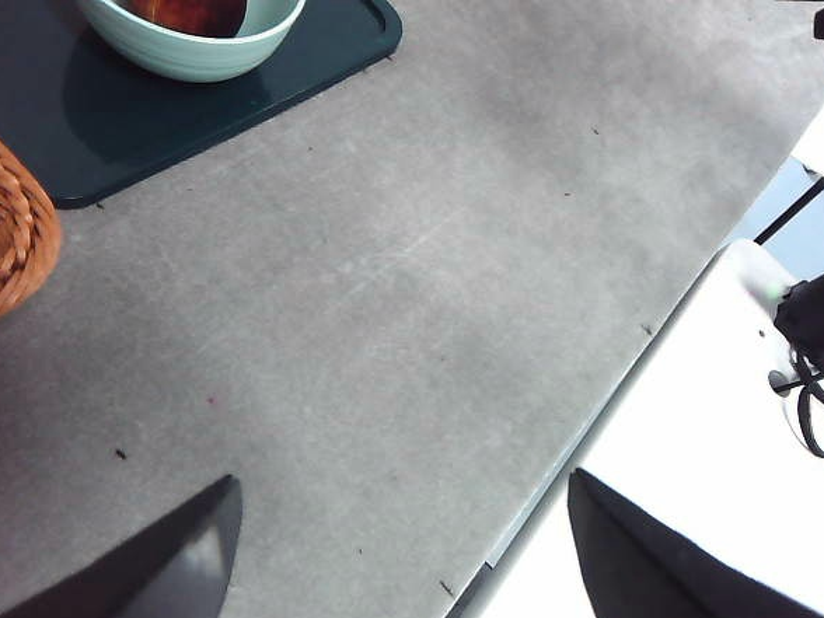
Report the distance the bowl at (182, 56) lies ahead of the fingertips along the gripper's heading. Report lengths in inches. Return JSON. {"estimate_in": 9.2}
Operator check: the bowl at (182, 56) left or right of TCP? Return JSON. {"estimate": "left"}
